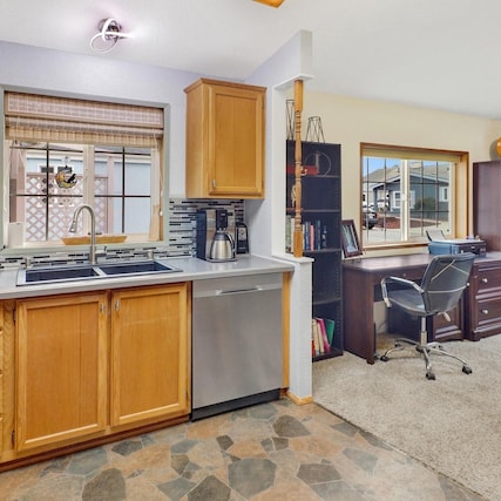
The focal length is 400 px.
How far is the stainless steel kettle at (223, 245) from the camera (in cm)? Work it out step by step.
Opposite edges: (221, 229), (221, 262)
True size ≈ 23.7 cm
Apparent size = 262 − 229 = 33 px
Depth = focal length × true size ÷ apparent size = 400 × 23.7 ÷ 33 = 287.3 cm
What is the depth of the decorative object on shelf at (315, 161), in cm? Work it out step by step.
Opposite edges: (302, 163), (332, 163)
True size ≈ 26.8 cm
Apparent size = 332 − 302 = 30 px
Depth = focal length × true size ÷ apparent size = 400 × 26.8 ÷ 30 = 357.3 cm
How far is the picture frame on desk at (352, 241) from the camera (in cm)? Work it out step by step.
Opposite edges: (347, 219), (353, 257)
True size ≈ 36.7 cm
Apparent size = √((353 − 347)² + (257 − 219)²) = 38 px
Depth = focal length × true size ÷ apparent size = 400 × 36.7 ÷ 38 = 386.3 cm
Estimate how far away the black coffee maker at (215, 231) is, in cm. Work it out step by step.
Opposite edges: (215, 208), (215, 261)
True size ≈ 40.0 cm
Apparent size = 261 − 208 = 53 px
Depth = focal length × true size ÷ apparent size = 400 × 40.0 ÷ 53 = 301.9 cm
